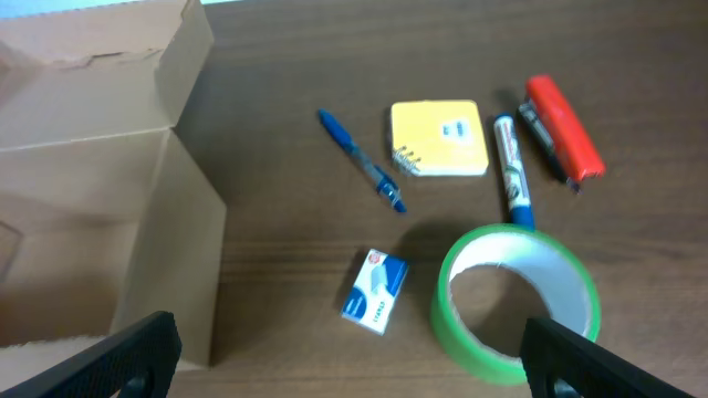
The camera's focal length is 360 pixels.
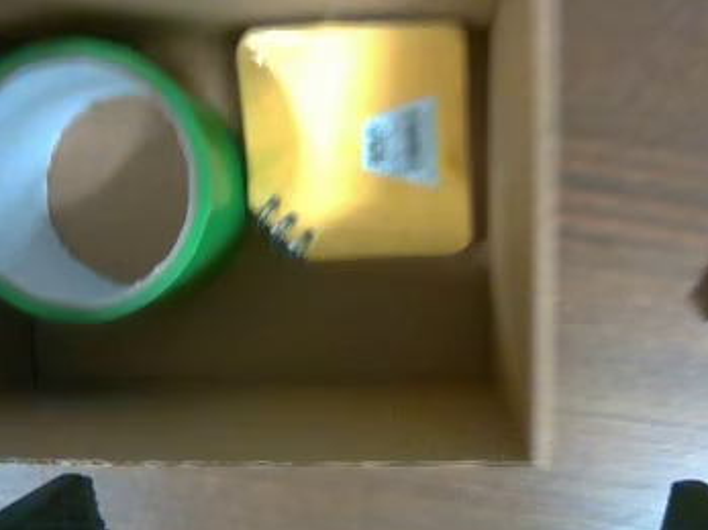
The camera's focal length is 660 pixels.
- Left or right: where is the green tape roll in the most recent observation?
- left
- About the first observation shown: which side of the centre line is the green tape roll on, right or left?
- right
